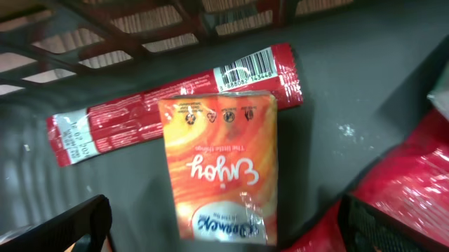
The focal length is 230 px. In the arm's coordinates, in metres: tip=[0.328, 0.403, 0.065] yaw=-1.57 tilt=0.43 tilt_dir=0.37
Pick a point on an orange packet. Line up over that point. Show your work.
Orange packet: at (220, 134)
Going straight down, the gripper lands at: (225, 200)
Gap right in the picture ≈ -0.002 m
Gap up in the picture ≈ 0.030 m
Picture right, in the arm's axes = (cos(yaw), sin(yaw)) = (cos(-1.57), sin(-1.57)) = (0.001, -1.000)
Picture up, in the arm's axes = (-sin(yaw), cos(yaw)) = (1.000, 0.001)
Move = gap right × picture right + gap up × picture up = -0.002 × (0.001, -1.000) + 0.030 × (1.000, 0.001) = (0.030, 0.002) m
Goal = tip + move = (0.328, 0.403) + (0.030, 0.002) = (0.358, 0.405) m
Length of the move = √(0.030² + 0.002²) = 0.030 m
Lined up to begin with (within 0.02 m)? 0.030 ≥ 0.02, so no
